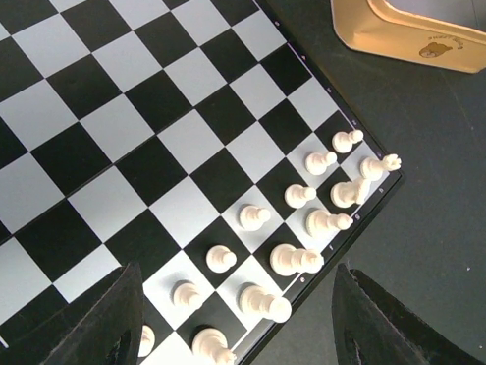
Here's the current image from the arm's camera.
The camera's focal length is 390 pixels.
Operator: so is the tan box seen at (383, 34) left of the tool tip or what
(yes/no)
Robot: no
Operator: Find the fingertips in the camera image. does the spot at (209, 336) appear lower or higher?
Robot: lower
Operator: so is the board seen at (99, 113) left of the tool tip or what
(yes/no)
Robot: yes
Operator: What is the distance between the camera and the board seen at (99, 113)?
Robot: 9.0 inches
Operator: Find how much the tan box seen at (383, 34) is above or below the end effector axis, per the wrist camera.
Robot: 1.0 inches up
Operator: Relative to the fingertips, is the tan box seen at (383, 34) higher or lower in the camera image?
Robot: higher
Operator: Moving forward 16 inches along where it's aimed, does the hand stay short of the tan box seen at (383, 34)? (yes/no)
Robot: no
